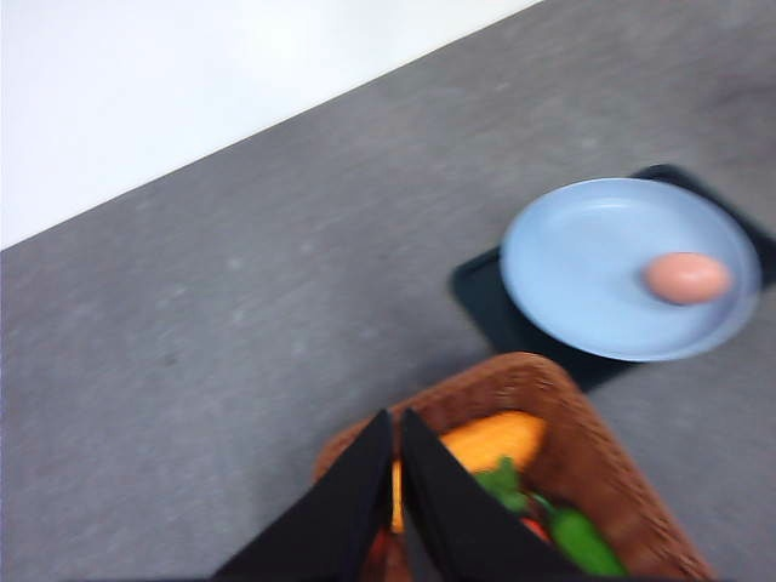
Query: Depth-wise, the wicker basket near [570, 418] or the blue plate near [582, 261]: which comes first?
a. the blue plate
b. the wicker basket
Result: b
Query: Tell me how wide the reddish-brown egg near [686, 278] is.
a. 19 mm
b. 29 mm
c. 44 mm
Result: c
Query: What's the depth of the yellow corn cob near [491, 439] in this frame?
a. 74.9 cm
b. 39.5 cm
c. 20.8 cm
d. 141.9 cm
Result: b
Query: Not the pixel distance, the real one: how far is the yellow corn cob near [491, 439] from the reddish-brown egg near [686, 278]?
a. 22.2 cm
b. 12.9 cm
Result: a
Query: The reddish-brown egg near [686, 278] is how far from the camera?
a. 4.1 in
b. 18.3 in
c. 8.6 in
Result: b
